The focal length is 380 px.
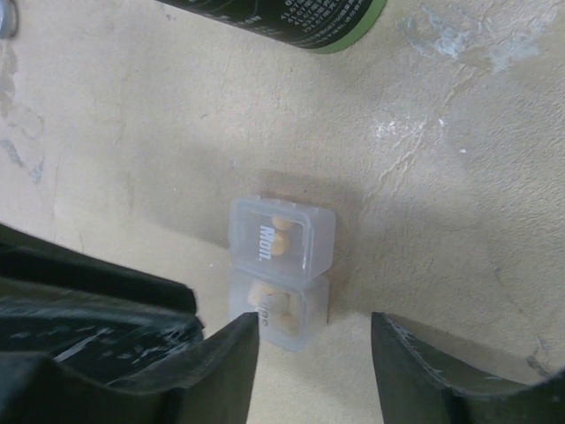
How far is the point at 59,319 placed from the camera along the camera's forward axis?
0.12 metres

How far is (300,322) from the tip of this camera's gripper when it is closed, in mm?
9

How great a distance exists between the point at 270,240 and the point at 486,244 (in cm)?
7.8

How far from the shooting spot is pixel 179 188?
8.36 inches

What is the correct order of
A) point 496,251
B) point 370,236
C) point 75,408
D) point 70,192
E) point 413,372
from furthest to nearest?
point 70,192, point 370,236, point 496,251, point 413,372, point 75,408

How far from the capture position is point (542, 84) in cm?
10.6

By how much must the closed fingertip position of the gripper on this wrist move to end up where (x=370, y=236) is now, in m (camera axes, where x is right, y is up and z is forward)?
(0.023, 0.028, 0.003)

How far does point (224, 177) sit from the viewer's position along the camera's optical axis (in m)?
0.19

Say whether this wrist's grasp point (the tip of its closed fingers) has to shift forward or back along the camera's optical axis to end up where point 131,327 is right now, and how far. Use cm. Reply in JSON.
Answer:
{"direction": "back", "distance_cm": 1.8}

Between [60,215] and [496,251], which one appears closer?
[496,251]

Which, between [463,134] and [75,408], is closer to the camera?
[75,408]

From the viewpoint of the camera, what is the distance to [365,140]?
143 mm

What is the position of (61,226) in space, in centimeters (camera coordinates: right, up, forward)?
(-16.6, -1.1, 30.3)

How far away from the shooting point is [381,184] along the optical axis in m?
0.14

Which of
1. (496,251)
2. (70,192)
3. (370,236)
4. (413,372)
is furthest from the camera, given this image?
(70,192)

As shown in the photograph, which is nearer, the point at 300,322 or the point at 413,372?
the point at 413,372

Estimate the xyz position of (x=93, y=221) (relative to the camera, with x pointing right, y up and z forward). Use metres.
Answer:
(-0.128, -0.006, 0.273)

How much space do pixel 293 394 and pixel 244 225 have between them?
9.2cm

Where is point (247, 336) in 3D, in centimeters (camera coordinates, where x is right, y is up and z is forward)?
(-1.0, -3.8, 11.8)

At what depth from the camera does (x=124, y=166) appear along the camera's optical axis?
0.24m

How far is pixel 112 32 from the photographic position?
226 mm

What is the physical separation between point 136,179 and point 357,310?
153 mm

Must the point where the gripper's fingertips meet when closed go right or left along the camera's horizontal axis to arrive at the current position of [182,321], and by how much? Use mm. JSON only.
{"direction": "left", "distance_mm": 47}

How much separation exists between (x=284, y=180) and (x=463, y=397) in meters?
0.12

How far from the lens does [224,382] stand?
89mm

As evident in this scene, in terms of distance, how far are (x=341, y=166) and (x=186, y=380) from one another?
100mm

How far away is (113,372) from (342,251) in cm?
9.2
